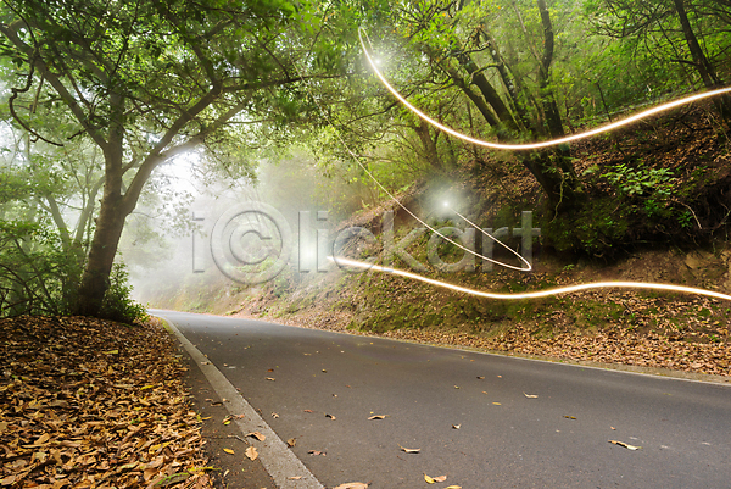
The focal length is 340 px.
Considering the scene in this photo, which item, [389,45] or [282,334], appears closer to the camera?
[389,45]

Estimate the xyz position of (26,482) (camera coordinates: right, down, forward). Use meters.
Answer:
(-2.23, 1.56, 2.25)

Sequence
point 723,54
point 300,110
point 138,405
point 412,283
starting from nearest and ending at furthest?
point 138,405 < point 300,110 < point 723,54 < point 412,283

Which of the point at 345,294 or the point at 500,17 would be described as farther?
the point at 345,294

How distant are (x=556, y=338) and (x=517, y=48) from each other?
8317 mm

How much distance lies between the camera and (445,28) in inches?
295

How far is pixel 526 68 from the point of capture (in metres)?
9.55

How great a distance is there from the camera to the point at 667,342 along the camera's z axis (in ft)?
23.3

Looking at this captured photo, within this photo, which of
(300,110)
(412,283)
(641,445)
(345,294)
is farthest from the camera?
(345,294)

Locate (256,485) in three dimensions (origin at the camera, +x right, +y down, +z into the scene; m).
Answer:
(-0.77, 1.70, 2.42)

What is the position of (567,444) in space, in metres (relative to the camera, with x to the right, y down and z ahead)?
(1.83, 1.81, 3.12)

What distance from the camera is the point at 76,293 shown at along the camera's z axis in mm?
8094

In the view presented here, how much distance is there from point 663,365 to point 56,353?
1005cm

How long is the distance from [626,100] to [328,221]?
1986 centimetres

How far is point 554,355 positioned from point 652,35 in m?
9.17

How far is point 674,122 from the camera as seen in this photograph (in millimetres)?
9680

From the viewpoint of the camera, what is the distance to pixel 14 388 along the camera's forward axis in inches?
142

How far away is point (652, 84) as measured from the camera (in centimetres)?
1034

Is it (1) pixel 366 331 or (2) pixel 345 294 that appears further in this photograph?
(2) pixel 345 294

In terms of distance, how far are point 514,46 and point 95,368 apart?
12416 millimetres

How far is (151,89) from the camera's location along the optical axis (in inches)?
271

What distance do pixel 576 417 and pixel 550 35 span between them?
385 inches

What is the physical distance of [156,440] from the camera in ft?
9.69
